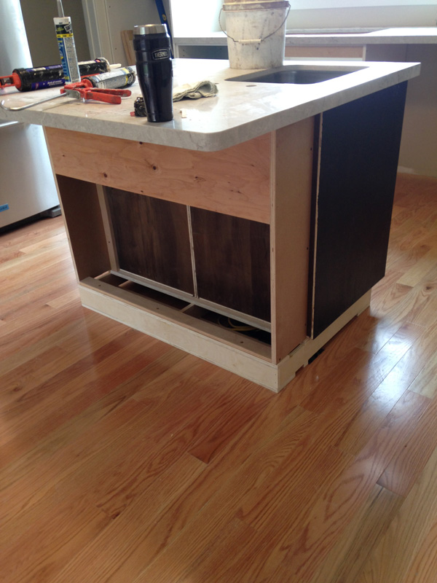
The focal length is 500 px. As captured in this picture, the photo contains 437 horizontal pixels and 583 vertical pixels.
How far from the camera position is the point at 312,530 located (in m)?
1.15

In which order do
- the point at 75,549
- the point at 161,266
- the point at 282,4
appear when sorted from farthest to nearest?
the point at 161,266, the point at 282,4, the point at 75,549

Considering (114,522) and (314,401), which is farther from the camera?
(314,401)

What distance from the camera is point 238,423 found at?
58.0 inches

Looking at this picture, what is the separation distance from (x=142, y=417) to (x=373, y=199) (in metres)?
1.04

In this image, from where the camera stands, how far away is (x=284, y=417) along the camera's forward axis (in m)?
1.48

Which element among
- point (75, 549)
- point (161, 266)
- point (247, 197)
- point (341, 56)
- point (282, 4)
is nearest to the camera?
point (75, 549)

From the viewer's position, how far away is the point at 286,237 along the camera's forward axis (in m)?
1.39

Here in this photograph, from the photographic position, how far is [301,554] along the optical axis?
1.10 meters

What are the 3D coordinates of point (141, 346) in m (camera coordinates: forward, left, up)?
(1.84, 0.28, -0.20)

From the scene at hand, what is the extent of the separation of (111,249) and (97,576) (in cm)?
131

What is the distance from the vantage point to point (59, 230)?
2.91 meters

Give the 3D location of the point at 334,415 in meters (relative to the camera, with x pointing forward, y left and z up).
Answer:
(1.48, -0.34, -0.37)

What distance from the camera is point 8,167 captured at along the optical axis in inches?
108

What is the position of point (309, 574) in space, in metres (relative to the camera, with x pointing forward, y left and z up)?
(1.06, -0.19, -0.60)

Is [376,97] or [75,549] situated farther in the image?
[376,97]

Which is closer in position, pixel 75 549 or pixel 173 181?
pixel 75 549

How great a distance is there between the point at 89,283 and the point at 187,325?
21.2 inches

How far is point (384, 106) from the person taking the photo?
1.56 meters

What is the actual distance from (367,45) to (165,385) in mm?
2449

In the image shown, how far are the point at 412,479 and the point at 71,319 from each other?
4.54 feet

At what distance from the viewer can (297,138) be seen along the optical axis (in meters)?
1.30

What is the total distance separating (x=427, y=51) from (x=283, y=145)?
96.8 inches
